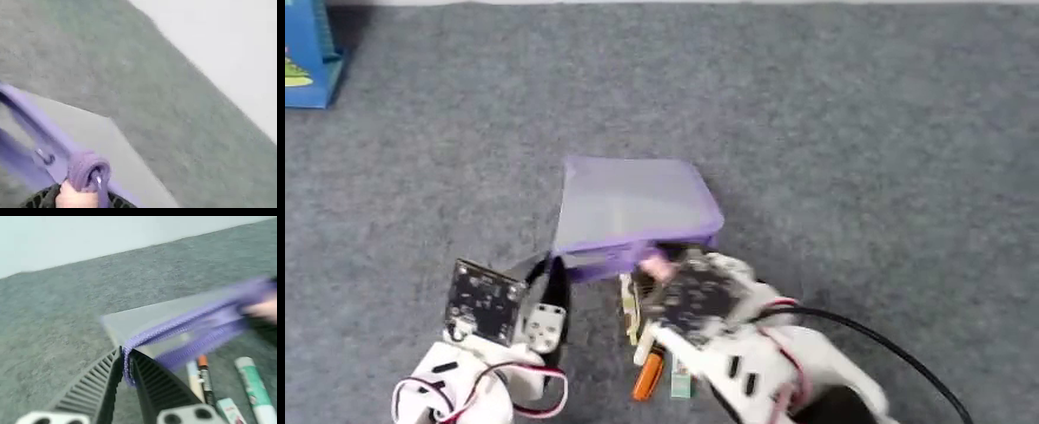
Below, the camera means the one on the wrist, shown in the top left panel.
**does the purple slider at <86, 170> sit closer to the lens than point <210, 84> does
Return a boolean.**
true

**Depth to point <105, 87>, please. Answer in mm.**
The depth is 401 mm.

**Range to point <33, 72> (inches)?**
About 14.3 in.

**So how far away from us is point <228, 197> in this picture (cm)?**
Depth: 37.3 cm.

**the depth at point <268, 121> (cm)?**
Depth: 47.9 cm.

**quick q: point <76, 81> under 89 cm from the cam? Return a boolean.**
true

